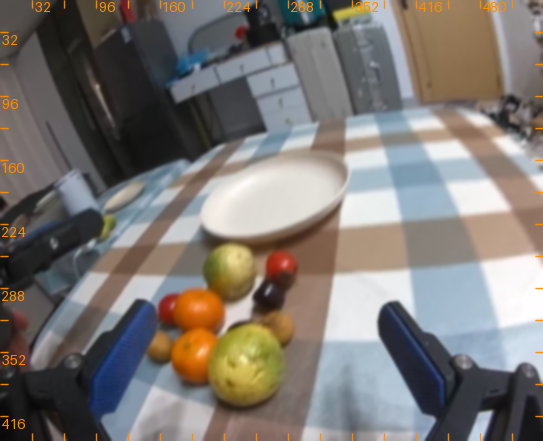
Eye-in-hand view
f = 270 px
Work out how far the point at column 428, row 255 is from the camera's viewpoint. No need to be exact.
203 millimeters.
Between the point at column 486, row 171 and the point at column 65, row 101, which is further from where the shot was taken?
The point at column 65, row 101.
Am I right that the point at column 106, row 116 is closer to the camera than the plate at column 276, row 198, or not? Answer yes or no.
No.
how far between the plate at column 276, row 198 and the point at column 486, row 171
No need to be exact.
288 millimeters.
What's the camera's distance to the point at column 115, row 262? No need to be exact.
377 millimeters.
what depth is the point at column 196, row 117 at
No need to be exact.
2145 millimeters.
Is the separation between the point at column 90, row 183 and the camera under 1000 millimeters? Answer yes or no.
No.
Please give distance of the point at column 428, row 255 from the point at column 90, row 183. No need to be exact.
1961 millimeters.
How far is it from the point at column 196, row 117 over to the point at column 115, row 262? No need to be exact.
2047 millimeters.
